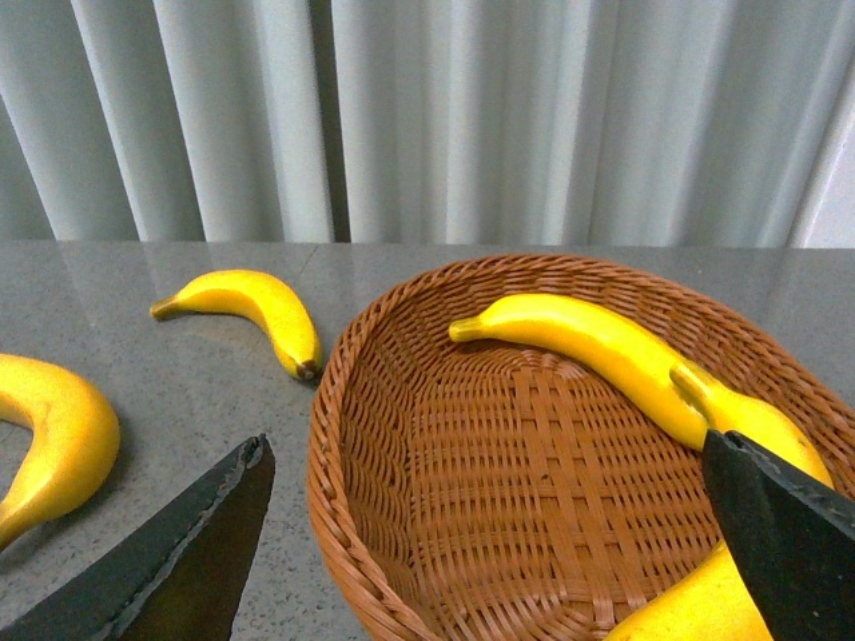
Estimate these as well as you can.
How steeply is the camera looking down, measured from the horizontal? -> Around 29°
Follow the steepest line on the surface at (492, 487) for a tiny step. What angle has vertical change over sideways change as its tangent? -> Around 5°
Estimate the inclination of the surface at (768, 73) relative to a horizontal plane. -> Around 88°
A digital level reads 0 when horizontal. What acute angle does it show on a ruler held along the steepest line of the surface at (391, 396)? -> Around 56°
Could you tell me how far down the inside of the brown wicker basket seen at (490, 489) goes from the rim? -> Around 55 mm
